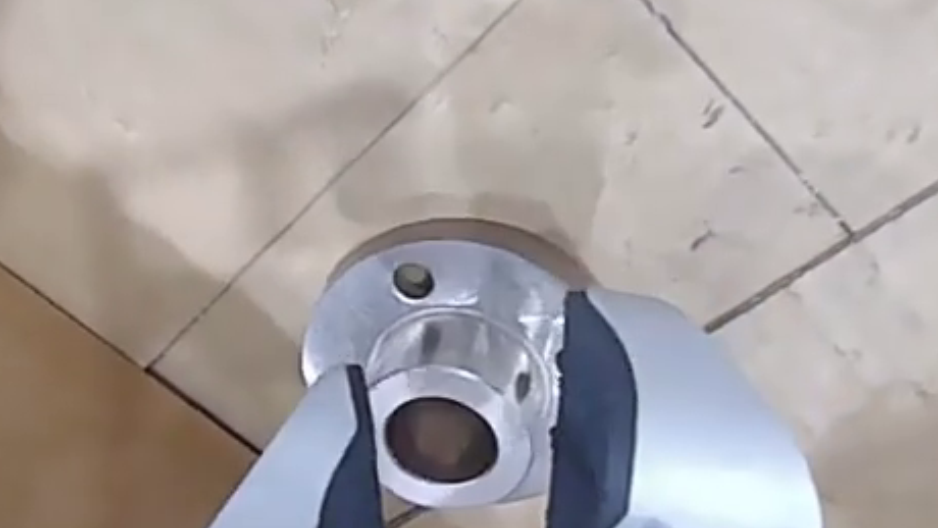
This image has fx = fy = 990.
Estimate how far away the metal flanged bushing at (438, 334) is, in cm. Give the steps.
Physical span ~ 5.1 cm
Opposite edges: (408, 501), (460, 220)
Span in pixels = sqrt((460 - 408)**2 + (501 - 220)**2) = 286 px
Depth = focal length * physical span / span in pixels = 990 * 5.1 / 286 = 17.7 cm
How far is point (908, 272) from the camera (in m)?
0.159
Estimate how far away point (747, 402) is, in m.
0.101
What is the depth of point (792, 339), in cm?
16.9
